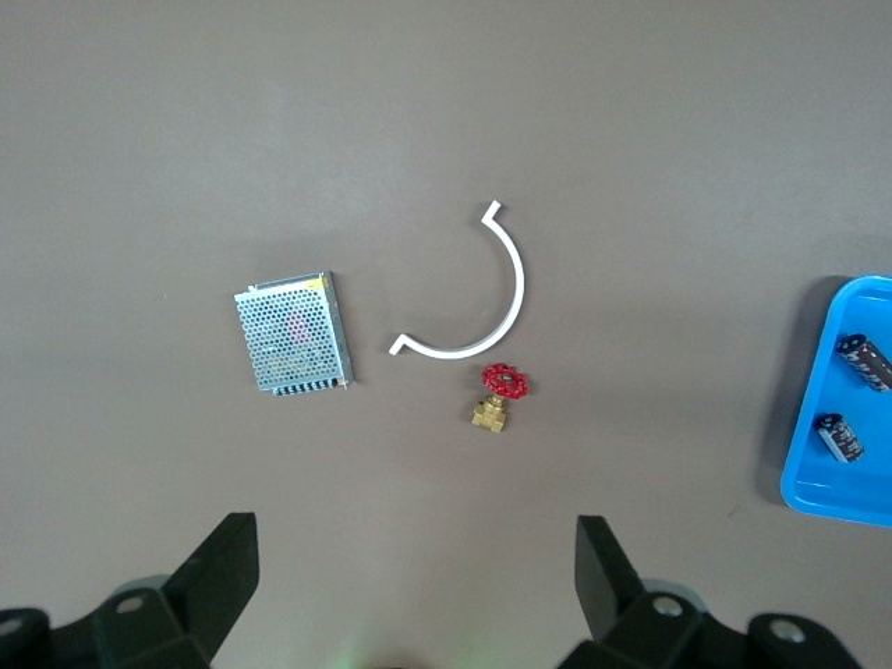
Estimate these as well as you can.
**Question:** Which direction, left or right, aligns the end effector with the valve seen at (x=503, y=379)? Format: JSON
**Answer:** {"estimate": "right"}

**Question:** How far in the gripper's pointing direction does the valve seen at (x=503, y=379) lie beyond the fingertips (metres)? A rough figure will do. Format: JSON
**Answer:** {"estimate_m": 0.41}

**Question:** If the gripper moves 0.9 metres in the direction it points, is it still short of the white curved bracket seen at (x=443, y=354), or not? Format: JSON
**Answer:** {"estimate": false}

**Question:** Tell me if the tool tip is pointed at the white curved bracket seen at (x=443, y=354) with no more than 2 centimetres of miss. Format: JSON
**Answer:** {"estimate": true}

